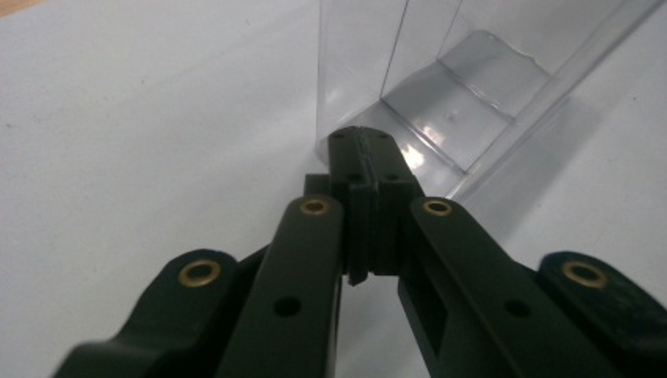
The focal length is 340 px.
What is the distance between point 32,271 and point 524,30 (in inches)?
9.93

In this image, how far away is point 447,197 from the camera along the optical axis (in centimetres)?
13.8

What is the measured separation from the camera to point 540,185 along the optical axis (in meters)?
0.145

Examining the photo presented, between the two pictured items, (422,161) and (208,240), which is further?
(422,161)

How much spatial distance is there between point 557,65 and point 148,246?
212 mm

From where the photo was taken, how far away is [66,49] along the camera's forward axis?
0.534 feet

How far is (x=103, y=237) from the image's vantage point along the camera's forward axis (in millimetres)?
123

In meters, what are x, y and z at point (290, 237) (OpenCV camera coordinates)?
(-0.009, 0.010, 0.072)

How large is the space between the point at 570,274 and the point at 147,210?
13.3cm

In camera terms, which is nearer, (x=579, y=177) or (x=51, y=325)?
(x=51, y=325)

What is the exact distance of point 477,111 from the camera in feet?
0.524

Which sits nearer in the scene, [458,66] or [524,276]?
[524,276]

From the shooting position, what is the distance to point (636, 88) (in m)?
0.176

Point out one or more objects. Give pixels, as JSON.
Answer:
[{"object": "clear box", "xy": [472, 87]}]

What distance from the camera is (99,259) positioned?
0.119 meters

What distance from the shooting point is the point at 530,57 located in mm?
180

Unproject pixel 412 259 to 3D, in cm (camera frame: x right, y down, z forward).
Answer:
(1.9, 1.7, 8.1)

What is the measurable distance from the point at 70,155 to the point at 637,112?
0.262m
